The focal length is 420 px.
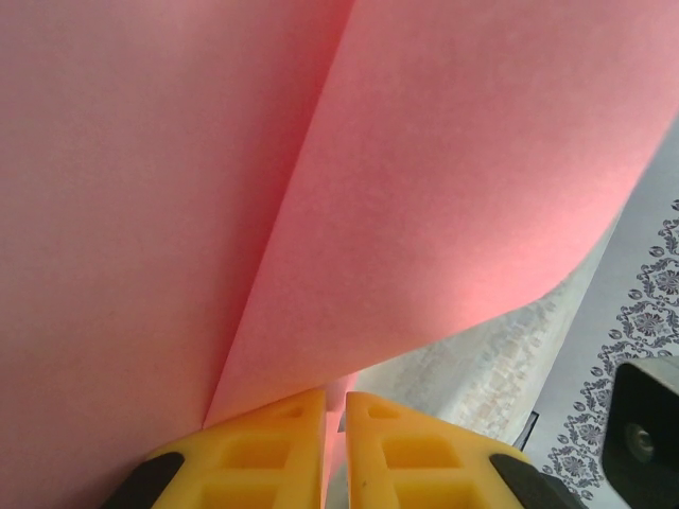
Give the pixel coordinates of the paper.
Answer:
[423, 159]

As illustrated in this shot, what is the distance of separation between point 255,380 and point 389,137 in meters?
0.053

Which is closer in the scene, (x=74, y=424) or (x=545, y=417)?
(x=74, y=424)

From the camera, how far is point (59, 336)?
0.048m

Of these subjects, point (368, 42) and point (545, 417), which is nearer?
point (368, 42)

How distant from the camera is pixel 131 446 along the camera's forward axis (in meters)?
0.061

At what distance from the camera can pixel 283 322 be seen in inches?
3.15

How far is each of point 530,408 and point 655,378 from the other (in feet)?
1.493

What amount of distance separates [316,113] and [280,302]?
35mm

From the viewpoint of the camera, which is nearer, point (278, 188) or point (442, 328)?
point (278, 188)

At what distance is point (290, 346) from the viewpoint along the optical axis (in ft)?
0.271

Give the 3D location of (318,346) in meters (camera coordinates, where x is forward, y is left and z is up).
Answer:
(0.087, 0.003, -0.018)

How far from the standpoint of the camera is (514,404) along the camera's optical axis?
1.220 feet

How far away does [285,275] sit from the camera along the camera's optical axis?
0.255 ft

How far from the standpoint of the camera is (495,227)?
9.5 cm

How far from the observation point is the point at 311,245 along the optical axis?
79mm

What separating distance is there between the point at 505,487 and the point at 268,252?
0.166 feet

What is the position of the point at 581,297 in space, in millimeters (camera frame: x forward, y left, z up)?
(453, -272, -43)
